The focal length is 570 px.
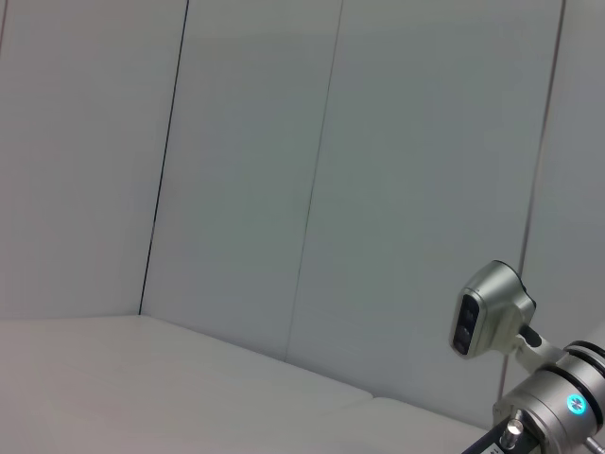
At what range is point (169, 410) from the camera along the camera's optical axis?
706 mm

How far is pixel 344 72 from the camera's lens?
104.9cm

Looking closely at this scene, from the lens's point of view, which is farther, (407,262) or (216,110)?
(216,110)

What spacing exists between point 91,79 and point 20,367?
22.35 inches

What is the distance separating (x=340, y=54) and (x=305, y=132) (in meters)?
0.154

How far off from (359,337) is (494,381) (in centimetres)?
22.9

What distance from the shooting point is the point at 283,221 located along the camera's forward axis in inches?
43.17

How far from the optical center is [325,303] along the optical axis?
1.031 m

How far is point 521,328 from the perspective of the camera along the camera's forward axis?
1.726 ft

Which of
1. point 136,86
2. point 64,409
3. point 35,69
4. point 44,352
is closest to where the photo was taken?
point 64,409

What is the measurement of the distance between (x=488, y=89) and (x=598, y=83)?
0.154 meters

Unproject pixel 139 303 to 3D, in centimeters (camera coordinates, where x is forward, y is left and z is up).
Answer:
(126.6, 34.3, -15.9)

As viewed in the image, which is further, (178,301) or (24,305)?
(178,301)

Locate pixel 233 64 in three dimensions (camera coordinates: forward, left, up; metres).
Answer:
(1.192, 0.128, 0.343)

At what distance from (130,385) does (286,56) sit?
2.220ft

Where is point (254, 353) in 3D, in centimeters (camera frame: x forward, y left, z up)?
(108.9, 7.8, -23.1)

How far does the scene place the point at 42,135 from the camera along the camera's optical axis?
1.029m

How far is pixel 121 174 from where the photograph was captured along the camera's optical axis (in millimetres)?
1183

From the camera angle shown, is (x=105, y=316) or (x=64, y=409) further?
(x=105, y=316)

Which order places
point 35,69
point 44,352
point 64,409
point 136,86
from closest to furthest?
point 64,409, point 44,352, point 35,69, point 136,86

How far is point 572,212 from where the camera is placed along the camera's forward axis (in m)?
0.823

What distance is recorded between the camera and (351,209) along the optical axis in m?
1.019

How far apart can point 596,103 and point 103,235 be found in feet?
2.951
